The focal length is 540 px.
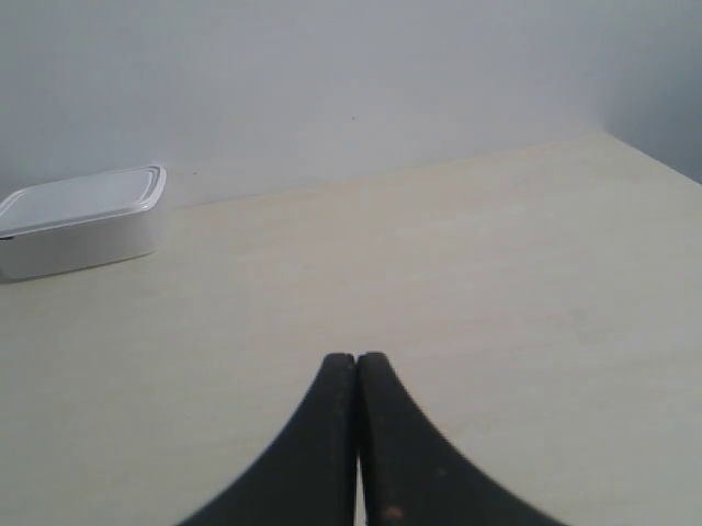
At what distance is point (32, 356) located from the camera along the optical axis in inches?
18.57

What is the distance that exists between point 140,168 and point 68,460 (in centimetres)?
39.0

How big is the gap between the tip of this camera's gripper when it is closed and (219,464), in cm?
26.5

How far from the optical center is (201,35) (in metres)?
0.601

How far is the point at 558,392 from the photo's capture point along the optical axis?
0.360m

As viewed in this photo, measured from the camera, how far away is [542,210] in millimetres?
572

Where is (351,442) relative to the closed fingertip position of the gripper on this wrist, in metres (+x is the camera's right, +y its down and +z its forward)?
(-0.001, 0.001, -0.027)

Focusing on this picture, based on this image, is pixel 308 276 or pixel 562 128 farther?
pixel 562 128

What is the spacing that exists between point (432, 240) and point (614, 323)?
0.191 meters

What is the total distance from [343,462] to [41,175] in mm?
708

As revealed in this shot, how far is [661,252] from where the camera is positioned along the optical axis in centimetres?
48.1

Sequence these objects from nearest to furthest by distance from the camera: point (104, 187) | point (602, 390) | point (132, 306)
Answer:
point (602, 390)
point (132, 306)
point (104, 187)

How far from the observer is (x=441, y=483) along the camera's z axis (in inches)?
2.72

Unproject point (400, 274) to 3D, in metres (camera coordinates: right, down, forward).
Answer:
(0.048, 0.030, 0.504)

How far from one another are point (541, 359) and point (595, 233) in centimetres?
19.0

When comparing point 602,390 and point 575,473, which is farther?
point 602,390

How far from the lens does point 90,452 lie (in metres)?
0.370

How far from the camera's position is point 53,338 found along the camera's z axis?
49.2 cm

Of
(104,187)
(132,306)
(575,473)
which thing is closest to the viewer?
(575,473)

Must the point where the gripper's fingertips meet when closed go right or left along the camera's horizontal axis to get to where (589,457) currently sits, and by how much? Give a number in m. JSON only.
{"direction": "right", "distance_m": 0.137}

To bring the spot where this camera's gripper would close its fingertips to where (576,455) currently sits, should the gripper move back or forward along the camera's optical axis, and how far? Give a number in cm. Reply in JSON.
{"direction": "forward", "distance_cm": 19.8}

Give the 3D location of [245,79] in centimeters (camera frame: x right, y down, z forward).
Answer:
(-12.1, -19.0, 63.1)

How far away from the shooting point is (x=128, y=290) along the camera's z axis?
1.783 feet

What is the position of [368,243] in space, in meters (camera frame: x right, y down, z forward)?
(0.019, 0.001, 0.562)

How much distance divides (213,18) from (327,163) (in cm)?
21.4

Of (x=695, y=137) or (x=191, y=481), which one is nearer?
(x=191, y=481)

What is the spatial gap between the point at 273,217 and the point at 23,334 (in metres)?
0.278
